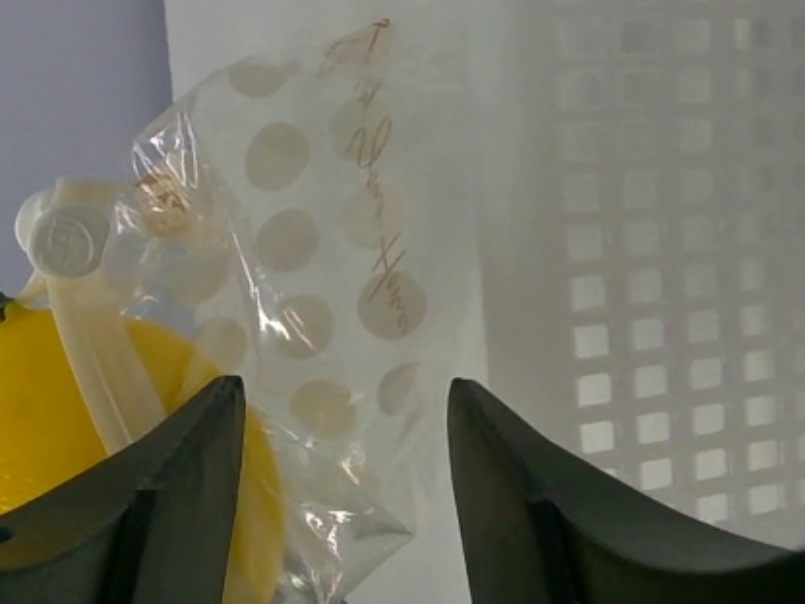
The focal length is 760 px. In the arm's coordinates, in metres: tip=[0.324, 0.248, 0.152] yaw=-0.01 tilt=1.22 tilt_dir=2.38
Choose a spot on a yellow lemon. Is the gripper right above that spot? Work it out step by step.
Yellow lemon: pixel (18, 434)
Where the gripper would land: (490, 371)
Offset right in the picture ≈ -0.019 m
Offset up in the picture ≈ -0.004 m
Picture right, in the arm's axes = (cos(yaw), sin(yaw)) = (cos(-0.01), sin(-0.01)) = (1.000, -0.010)
Picture up, in the arm's axes = (-sin(yaw), cos(yaw)) = (0.010, 1.000)
Move = offset right × picture right + offset up × picture up = -0.019 × (1.000, -0.010) + (-0.004) × (0.010, 1.000) = (-0.019, -0.004) m
Goal = tip + move = (0.324, 0.248) + (-0.019, -0.004) = (0.305, 0.244) m
Distance to move = √((-0.019)² + (-0.004)²) = 0.019 m
Lined up (within 0.02 m)? 0.019 < 0.02, so yes
